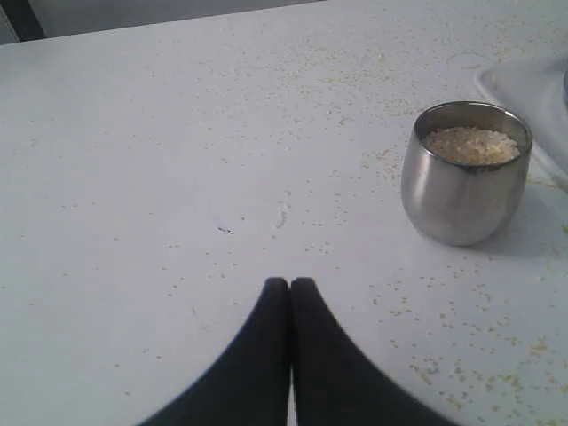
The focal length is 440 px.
So if I just push forward from here, do I pass within 4.4 cm of the small steel cup at (458, 203)?
1. No 2. Yes
Answer:
1
How far is the small steel cup at (458, 203) in front of your fingers, counting only the direction they point?
1. 14.3 cm 2. 25.5 cm 3. 45.4 cm 4. 8.0 cm
Answer:
1
